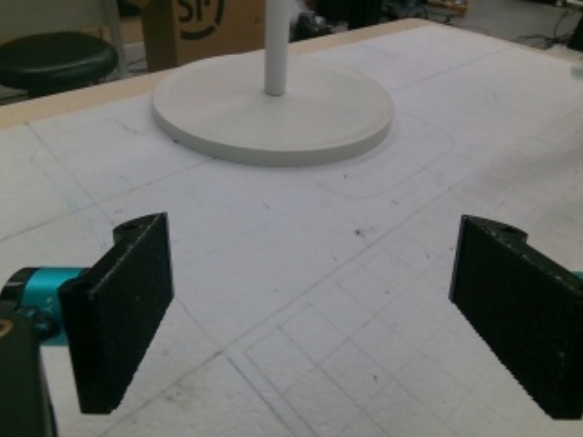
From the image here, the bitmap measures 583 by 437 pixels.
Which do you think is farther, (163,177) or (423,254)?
(163,177)

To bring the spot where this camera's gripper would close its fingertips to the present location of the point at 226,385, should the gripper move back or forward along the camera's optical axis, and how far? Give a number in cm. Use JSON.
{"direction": "forward", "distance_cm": 3.9}

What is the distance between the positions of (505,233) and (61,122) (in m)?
0.327

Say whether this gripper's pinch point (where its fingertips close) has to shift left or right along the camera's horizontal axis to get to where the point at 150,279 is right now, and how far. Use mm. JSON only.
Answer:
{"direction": "left", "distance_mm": 37}

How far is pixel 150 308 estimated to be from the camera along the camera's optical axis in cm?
9.0

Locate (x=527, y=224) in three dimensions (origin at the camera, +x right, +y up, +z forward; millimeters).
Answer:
(147, -4, 252)

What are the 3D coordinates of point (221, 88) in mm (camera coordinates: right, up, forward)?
(-64, 118, 354)

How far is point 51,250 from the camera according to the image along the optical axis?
0.657 ft

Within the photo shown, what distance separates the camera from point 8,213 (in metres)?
0.219

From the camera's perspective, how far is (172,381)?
0.152 metres

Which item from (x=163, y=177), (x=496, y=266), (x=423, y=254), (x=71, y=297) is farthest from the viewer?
(x=163, y=177)

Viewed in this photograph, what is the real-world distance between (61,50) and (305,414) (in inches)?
45.29

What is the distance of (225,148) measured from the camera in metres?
0.278

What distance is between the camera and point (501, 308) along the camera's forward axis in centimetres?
8.7

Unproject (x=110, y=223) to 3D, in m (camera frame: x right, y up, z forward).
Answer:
(-0.103, -0.003, 0.220)

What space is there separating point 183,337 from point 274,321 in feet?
0.133

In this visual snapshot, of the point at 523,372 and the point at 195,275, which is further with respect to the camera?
the point at 195,275

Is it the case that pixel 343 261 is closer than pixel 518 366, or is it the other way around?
pixel 518 366

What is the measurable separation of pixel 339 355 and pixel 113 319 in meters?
0.116

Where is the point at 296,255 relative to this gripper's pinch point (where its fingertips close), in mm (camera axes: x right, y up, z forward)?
(-2, -13, 99)

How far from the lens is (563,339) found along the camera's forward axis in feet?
0.229

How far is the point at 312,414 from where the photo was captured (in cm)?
14.8

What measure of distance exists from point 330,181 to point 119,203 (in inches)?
5.41

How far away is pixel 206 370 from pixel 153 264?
0.265 ft

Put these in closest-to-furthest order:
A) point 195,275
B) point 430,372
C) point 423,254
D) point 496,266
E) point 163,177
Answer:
point 496,266
point 430,372
point 195,275
point 423,254
point 163,177

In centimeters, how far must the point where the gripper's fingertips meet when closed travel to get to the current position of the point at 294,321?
7.6

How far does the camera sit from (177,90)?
34.5 centimetres
